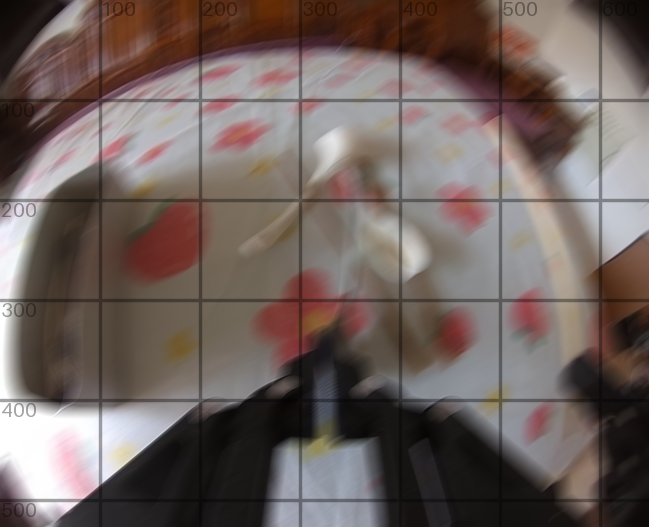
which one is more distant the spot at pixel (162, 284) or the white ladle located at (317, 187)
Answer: white ladle located at (317, 187)
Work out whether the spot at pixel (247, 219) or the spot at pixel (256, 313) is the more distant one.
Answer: spot at pixel (247, 219)
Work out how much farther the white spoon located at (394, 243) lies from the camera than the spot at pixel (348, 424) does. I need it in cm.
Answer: 11.2
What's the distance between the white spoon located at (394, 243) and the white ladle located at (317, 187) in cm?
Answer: 7.8
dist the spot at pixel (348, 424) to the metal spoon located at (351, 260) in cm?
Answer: 12.3
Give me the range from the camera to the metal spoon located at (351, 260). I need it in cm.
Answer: 17.5
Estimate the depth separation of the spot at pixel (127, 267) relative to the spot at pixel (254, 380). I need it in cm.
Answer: 2.1
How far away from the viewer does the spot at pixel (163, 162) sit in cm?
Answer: 20.9
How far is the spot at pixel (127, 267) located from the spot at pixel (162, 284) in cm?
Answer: 4.5
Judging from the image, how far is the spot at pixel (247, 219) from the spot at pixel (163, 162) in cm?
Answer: 14.4
